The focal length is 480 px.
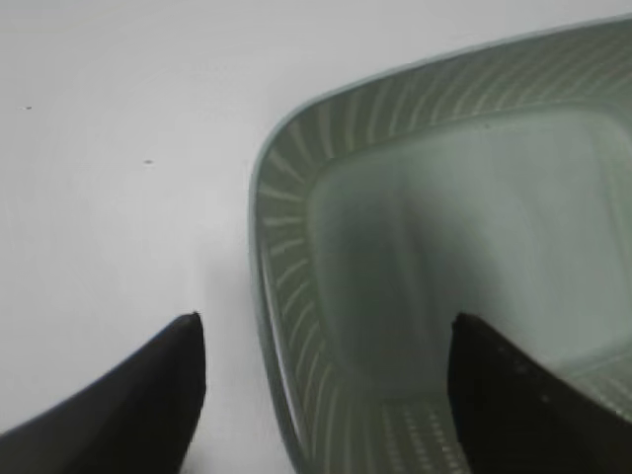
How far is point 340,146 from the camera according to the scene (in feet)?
0.77

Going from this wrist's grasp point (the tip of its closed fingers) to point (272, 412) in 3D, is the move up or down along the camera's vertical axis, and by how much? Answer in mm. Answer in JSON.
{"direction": "down", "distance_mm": 59}

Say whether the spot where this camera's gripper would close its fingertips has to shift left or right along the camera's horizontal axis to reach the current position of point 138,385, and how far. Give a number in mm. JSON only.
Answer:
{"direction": "left", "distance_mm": 34}

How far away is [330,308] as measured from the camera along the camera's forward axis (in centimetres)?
23.7

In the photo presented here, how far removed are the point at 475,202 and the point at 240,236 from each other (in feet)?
0.39

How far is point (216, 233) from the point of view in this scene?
234mm

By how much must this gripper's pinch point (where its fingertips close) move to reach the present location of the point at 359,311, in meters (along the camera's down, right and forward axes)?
(0.011, 0.018, 0.118)

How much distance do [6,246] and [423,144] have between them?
201 mm

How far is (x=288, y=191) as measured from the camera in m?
0.23

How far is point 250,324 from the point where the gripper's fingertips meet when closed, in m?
0.12

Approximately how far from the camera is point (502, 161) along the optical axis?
243mm

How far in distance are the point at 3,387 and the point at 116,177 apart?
4.22 inches

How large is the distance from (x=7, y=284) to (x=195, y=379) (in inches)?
6.36

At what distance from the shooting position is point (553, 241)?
0.805 ft

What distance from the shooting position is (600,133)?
0.809 ft

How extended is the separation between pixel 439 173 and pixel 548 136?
0.06 meters

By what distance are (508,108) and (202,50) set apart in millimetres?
150

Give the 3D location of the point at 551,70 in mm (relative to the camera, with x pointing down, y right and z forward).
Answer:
(-73, 111, 234)

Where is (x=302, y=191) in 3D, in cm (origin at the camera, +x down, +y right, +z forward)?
(-1.6, -0.8, 23.3)

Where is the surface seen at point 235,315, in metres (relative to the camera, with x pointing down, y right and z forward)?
(0.045, -0.040, 0.234)

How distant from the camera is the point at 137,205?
0.23 m

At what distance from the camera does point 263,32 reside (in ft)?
0.76
